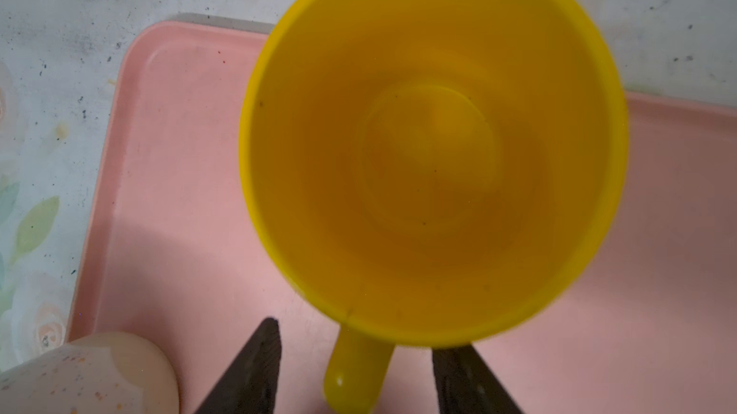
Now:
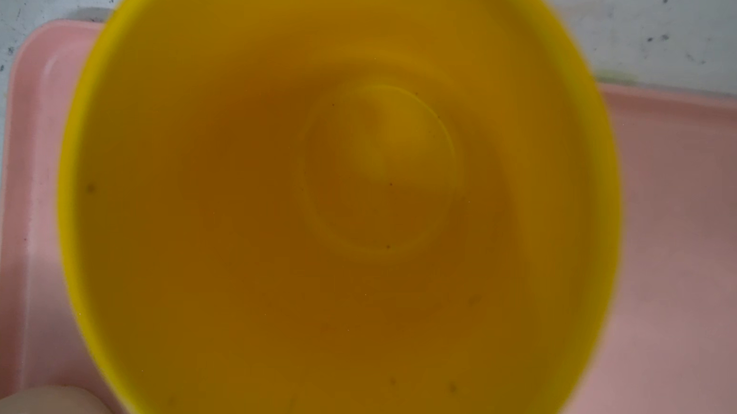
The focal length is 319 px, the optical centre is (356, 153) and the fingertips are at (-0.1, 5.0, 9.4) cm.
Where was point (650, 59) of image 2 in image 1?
[676, 76]
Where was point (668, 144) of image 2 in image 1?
[691, 150]
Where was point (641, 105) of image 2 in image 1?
[667, 113]
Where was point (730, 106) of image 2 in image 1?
out of view
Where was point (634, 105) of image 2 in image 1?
[660, 113]
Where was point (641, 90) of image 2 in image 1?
[666, 99]
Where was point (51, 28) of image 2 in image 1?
[160, 27]
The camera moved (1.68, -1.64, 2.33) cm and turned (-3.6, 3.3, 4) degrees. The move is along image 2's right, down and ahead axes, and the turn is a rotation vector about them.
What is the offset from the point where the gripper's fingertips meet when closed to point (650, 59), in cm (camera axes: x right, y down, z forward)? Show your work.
Match in image 1: (676, 76)
Lens distortion: small
Without the rotation = (676, 76) rotated by (3.6, -3.3, -4) degrees = (640, 38)
Shift in y = 38 − 59 = -21 px
Pixels from centre = 38 − 153 = -115 px
Depth = (focal length × move down − pixels from centre × move ahead) ÷ shift = (319 × (-1.64) − (-115) × 2.33) ÷ (-21) = (-523.16 − (-267.95)) ÷ (-21) = -255.21 ÷ (-21) = 12.2 cm
Right of the camera ≈ 11.3 cm
Down from the camera ≈ -3.4 cm
Offset = (right, down, depth) − fingertips = (11.3, -3.4, 12.2) − (-0.1, 5.0, 9.4) = (11.4, -8.4, 2.8) cm
Between the fingers? no
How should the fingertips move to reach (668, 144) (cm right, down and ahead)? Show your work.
Match in image 1: (691, 150)
Lens distortion: small
Without the rotation = (691, 150) rotated by (3.6, -3.3, -4) degrees = (654, 109)
Shift in y = 109 − 144 = -35 px
Pixels from centre = 109 − 153 = -44 px
Depth = (focal length × move down − pixels from centre × move ahead) ÷ shift = (319 × (-1.64) − (-44) × 2.33) ÷ (-35) = (-523.16 − (-102.52)) ÷ (-35) = -420.64 ÷ (-35) = 12.0 cm
Right of the camera = (x − centre x) × depth ÷ focal length = (668 − 356) × 12.0 ÷ 319 = 11.7 cm
Down from the camera = (y − centre y) × depth ÷ focal length = (144 − 153) × 12.0 ÷ 319 = -0.3 cm
Offset = (right, down, depth) − fingertips = (11.7, -0.3, 12.0) − (-0.1, 5.0, 9.4) = (11.8, -5.3, 2.6) cm
Between the fingers? no
